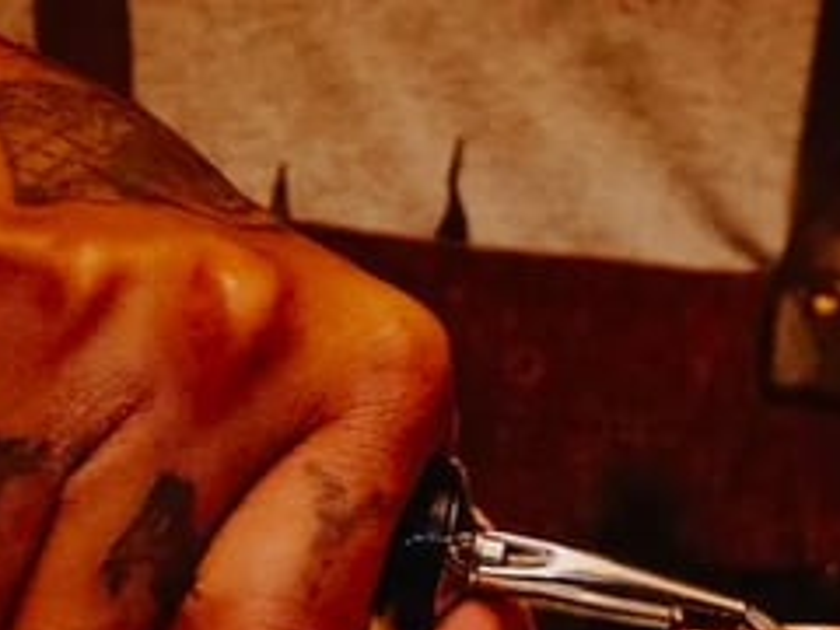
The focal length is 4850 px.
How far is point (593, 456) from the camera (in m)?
0.99
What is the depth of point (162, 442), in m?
0.71
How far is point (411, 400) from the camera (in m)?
0.72
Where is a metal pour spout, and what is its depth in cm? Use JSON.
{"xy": [530, 572], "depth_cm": 70.3}
